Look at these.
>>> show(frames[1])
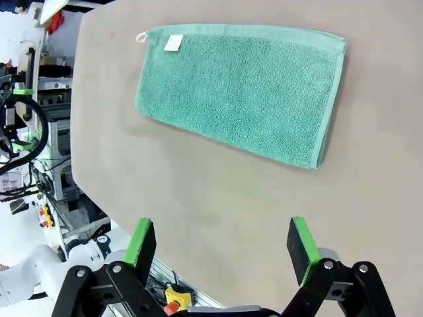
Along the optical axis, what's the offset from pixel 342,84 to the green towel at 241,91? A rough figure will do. 0.07 m.
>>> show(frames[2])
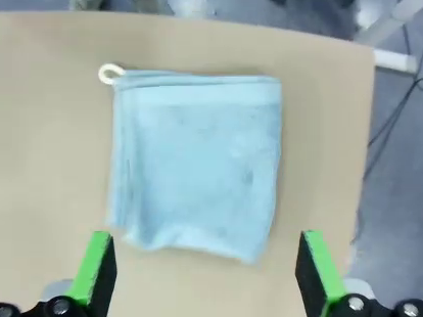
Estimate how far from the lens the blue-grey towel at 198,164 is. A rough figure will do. 0.37 m.
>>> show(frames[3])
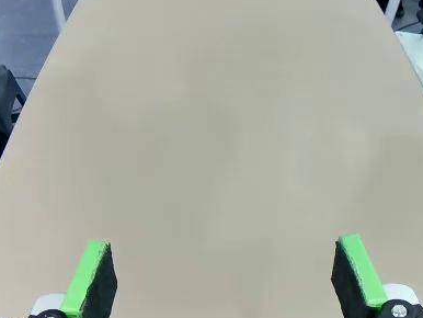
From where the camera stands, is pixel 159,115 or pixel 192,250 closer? Pixel 192,250.
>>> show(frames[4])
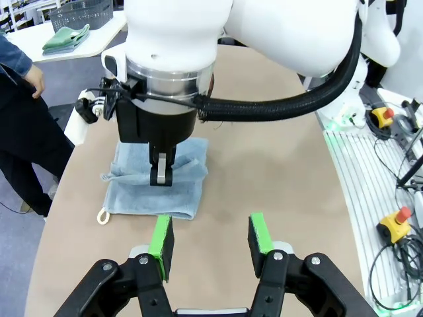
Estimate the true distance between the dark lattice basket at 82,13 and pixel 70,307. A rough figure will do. 1.25 m.
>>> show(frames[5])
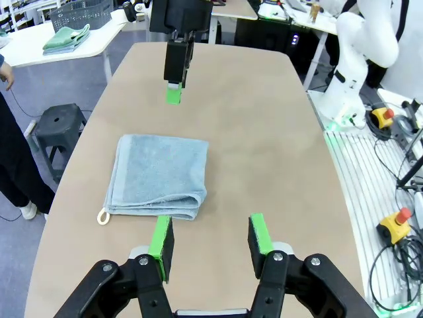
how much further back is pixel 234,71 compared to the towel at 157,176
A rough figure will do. 0.26 m.
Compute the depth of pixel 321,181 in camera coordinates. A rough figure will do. 0.48 m.
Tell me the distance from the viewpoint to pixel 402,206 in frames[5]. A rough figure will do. 0.62 m.
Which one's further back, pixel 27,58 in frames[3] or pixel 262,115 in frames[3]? Pixel 27,58 in frames[3].
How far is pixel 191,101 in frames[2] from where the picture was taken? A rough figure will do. 0.37 m.
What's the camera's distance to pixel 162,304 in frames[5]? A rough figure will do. 0.07 m.
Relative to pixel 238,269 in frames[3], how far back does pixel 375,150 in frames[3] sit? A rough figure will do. 0.10 m.
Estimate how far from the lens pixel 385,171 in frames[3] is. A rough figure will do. 0.46 m.
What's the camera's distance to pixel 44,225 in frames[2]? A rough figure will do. 0.41 m.
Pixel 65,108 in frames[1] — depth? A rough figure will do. 1.46 m.
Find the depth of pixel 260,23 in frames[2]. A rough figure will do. 1.26 m.
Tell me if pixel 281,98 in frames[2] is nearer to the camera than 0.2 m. No.
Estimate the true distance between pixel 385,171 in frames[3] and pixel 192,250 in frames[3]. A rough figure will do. 0.26 m.
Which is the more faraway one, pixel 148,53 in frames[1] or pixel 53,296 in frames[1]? Pixel 53,296 in frames[1].
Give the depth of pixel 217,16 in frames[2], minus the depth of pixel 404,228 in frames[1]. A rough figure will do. 1.05 m.
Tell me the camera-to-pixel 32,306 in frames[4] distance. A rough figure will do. 0.27 m.
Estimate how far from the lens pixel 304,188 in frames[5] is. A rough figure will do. 0.47 m.
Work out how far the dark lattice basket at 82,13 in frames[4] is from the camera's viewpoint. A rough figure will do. 0.88 m.
